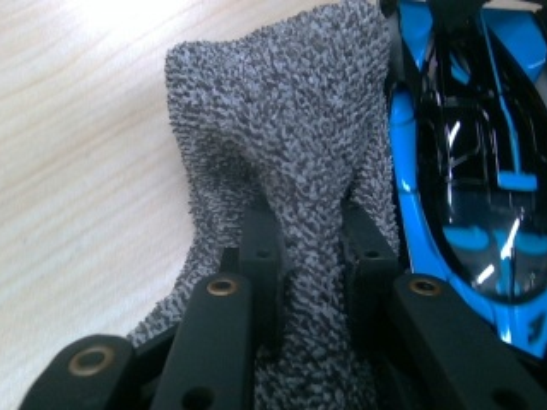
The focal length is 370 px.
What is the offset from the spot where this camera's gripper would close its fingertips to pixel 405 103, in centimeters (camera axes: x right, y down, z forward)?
(3.6, -4.1, 0.9)

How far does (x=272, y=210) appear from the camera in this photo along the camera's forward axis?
0.087 meters

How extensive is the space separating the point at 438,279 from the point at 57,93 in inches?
5.76

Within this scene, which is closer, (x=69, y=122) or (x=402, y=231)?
(x=402, y=231)

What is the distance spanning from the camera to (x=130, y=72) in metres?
0.147

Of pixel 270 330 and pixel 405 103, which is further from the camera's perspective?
pixel 405 103

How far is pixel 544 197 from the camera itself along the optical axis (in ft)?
0.373

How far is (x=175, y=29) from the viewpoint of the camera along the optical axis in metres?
0.157

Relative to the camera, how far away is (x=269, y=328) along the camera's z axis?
73 millimetres

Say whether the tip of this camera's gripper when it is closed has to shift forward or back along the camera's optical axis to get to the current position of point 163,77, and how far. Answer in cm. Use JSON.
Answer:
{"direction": "forward", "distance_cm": 3.4}

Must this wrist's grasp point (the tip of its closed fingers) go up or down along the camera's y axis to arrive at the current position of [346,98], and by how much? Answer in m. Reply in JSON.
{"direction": "up", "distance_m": 0.032}

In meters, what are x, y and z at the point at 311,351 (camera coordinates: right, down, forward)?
(0.008, 0.030, 0.075)

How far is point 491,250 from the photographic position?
10.7cm

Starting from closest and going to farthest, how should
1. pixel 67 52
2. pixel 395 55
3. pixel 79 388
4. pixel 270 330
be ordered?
pixel 79 388
pixel 270 330
pixel 395 55
pixel 67 52

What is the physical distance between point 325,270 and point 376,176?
0.036 meters

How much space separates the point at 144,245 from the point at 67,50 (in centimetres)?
9.1

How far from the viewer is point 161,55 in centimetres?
15.2

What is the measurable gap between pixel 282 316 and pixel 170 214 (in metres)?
0.067

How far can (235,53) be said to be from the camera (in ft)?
0.287

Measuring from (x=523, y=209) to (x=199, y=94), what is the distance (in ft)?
0.326

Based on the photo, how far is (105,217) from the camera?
0.410 feet

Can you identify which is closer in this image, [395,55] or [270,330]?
[270,330]

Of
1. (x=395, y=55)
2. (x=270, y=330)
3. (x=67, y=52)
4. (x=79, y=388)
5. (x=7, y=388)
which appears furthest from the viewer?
(x=67, y=52)

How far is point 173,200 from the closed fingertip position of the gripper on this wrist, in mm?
46

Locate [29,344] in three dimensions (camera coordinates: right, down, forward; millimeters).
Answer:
(-73, 42, 109)

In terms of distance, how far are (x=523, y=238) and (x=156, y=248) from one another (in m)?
0.113

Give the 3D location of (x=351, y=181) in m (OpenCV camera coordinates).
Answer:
(0.019, -0.006, 0.091)
